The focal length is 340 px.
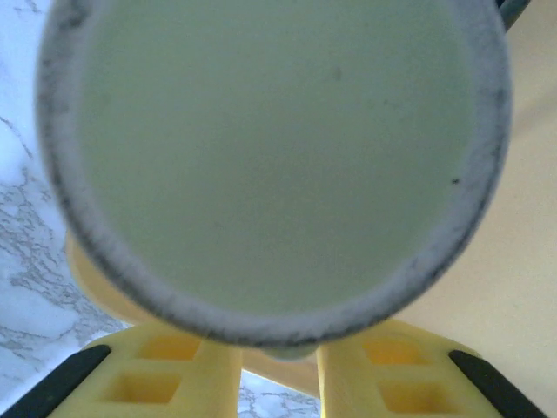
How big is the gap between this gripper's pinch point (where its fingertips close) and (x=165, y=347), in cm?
3.5

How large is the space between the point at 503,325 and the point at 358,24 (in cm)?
18.9

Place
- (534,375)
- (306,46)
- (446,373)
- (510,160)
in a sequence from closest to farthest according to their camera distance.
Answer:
(306,46) < (446,373) < (510,160) < (534,375)

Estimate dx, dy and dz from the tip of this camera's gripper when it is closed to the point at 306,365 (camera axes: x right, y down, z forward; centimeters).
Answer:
(1.4, 4.9, 7.3)

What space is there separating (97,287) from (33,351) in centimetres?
6.0

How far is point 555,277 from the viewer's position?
0.166m

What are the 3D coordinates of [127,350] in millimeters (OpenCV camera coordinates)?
(-28, 27, 63)

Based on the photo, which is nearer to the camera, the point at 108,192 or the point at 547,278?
the point at 108,192

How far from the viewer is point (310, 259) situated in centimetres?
4.3

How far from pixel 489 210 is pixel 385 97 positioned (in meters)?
0.145

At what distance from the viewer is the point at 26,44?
0.129 m

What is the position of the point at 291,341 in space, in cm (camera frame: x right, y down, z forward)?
(0.2, 1.8, 4.6)

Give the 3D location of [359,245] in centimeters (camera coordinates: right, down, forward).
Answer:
(1.0, 0.5, 4.3)

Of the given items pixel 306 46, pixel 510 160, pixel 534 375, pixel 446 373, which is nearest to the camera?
pixel 306 46

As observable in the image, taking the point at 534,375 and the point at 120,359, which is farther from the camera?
the point at 534,375

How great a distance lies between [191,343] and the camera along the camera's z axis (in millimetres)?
68

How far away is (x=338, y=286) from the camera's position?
0.044 m

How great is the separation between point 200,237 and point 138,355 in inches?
1.54

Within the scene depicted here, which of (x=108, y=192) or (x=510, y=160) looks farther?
(x=510, y=160)

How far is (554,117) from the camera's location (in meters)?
0.146

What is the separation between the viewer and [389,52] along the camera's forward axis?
1.48 inches

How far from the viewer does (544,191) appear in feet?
0.507

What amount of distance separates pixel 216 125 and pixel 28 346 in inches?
7.22

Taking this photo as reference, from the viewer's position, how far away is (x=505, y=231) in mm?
159

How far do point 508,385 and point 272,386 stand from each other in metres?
0.142

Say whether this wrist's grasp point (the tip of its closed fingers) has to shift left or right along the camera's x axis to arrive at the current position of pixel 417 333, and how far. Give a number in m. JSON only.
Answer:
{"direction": "right", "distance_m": 0.028}

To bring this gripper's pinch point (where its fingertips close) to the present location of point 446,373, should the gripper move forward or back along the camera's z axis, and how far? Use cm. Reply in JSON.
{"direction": "back", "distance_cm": 3.8}
